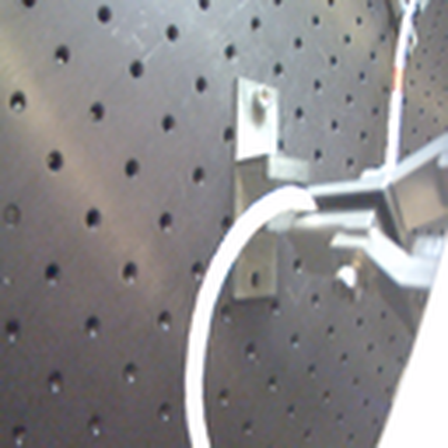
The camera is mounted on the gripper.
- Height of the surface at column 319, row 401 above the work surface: 0 mm
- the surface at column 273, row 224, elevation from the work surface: 27 mm
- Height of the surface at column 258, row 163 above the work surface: 18 mm
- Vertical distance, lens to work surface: 149 mm
